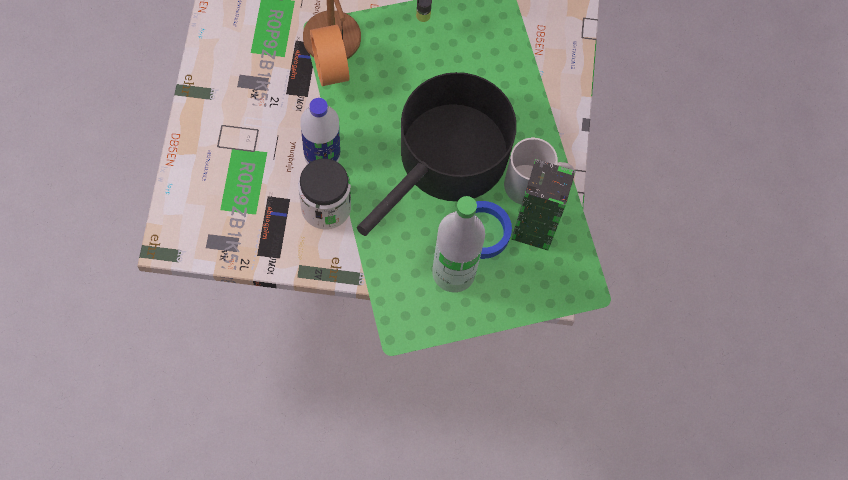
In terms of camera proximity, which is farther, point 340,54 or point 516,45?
point 516,45

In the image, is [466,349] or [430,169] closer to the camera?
[430,169]

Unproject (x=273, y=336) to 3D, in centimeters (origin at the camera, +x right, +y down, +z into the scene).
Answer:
(-33.6, 21.6, 279.1)

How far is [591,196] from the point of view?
9.668ft

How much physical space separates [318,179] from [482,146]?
33.3 cm

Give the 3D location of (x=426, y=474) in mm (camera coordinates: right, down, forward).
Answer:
(5, 506, 2695)

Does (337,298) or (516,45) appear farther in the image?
(337,298)

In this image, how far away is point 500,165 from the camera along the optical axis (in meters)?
2.15

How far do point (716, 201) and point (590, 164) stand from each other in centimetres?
30.9

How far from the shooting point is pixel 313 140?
2.12m

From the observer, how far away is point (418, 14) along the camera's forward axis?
2.23m

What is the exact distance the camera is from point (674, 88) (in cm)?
306.0

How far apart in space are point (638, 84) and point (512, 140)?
1001 mm

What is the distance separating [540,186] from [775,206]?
1.14 m

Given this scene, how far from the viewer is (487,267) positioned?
218.0 cm

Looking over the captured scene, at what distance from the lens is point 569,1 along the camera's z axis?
2382 mm

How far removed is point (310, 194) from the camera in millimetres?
2086
